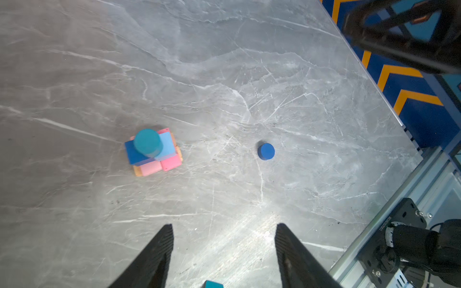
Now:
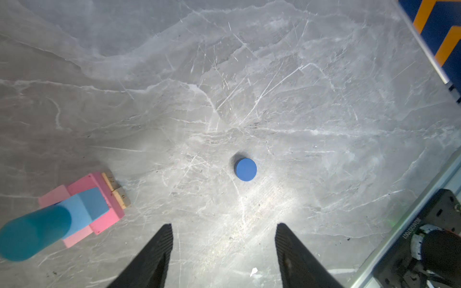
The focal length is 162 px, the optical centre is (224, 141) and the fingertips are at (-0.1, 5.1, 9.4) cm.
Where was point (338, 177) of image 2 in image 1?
[330, 173]
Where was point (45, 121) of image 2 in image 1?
[136, 92]
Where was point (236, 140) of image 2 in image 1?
[260, 132]
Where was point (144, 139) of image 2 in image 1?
[199, 118]
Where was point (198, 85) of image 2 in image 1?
[238, 91]
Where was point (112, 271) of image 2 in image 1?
[161, 210]
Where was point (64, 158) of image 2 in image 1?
[143, 119]
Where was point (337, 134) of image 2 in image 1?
[329, 142]
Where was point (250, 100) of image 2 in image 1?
[271, 108]
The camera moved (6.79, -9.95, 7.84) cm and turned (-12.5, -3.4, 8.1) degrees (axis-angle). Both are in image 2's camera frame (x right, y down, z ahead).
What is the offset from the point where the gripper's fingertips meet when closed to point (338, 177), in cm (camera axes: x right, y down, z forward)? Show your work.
Match in image 1: (330, 173)
Lens distortion: small
Corrected for the turn = (330, 173) rotated by (12.5, 3.4, -8.1) degrees = (344, 122)
Parallax in y = 122 − 177 = -55 px
Pixels from centre = 122 − 141 = -19 px
Depth = (focal length × move down − pixels from centre × move ahead) / parallax = (162 × (-9.95) − (-19) × 7.84) / (-55) = (-1611.9 − (-148.96)) / (-55) = -1462.94 / (-55) = 26.6 cm
Right of the camera ≈ 18.8 cm
Down from the camera ≈ 5.5 cm
From the fingertips = (right, down, depth) − fingertips = (18.8, 5.5, 26.6) − (-0.1, 5.1, 9.4) = (18.9, 0.4, 17.2) cm
Between the fingers? no
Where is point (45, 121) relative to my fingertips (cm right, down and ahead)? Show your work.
Match in image 1: (136, 92)
Lens distortion: small
Corrected for the turn = (136, 92) rotated by (12.5, 3.4, -8.1) degrees = (132, 66)
Parallax in x = 132 − 45 = 87 px
Pixels from centre = 132 − 224 = -92 px
Depth = (focal length × move right − pixels from centre × move ahead) / parallax = (162 × 6.79 − (-92) × 7.84) / 87 = (1099.98 − (-721.28)) / 87 = 1821.26 / 87 = 20.9 cm
Right of the camera ≈ -23.3 cm
Down from the camera ≈ -2.4 cm
From the fingertips = (right, down, depth) − fingertips = (-23.3, -2.4, 20.9) − (-0.1, 5.1, 9.4) = (-23.2, -7.5, 11.5) cm
Between the fingers? no
